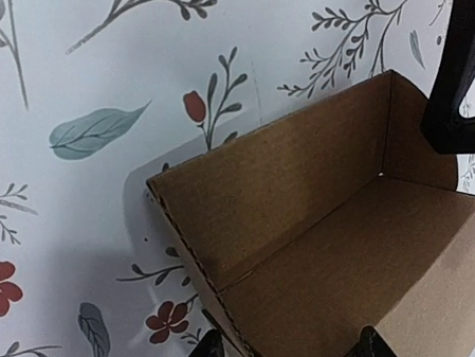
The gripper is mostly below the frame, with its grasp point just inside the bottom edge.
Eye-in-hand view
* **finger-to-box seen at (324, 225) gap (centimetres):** 6
